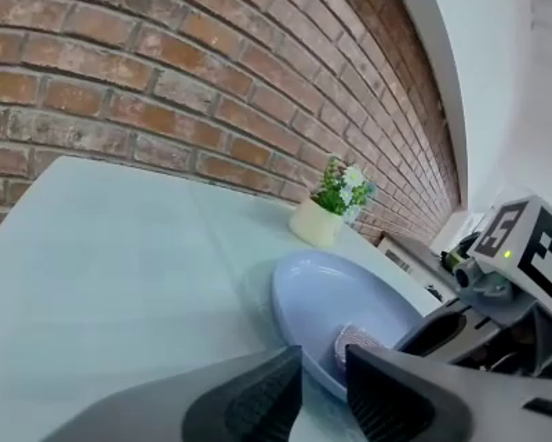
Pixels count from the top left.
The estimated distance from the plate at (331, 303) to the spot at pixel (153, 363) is 20 centimetres.
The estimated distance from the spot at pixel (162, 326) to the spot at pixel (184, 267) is 7 centimetres.
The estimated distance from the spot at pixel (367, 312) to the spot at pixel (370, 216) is 77 centimetres.
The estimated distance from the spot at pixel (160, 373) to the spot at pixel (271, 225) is 31 centimetres.
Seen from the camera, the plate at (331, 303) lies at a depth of 24 centimetres.
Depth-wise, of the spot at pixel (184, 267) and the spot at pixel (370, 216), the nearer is the spot at pixel (184, 267).
